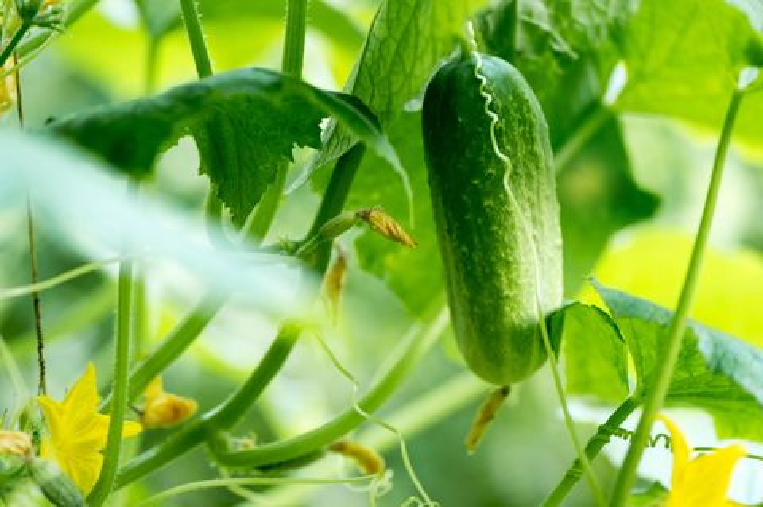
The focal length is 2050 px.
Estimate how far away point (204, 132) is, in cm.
65.4
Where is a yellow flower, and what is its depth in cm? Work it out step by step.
Position in the image: (78, 431)
Edge pixels: (83, 493), (88, 364)
Size in the image = √((88 - 83)² + (493 - 364)²) = 129 px
Actual size ≈ 4.1 cm
Distance from the camera = focal length × actual size / size in the image = 2050 × 4.1 / 129 = 65.2 cm
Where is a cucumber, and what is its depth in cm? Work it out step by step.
Position in the image: (493, 213)
Edge pixels: (477, 54), (512, 382)
Size in the image = √((512 - 477)² + (382 - 54)²) = 330 px
Actual size ≈ 10.9 cm
Distance from the camera = focal length × actual size / size in the image = 2050 × 10.9 / 330 = 67.7 cm
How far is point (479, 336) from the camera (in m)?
0.683
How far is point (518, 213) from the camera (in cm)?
67.4
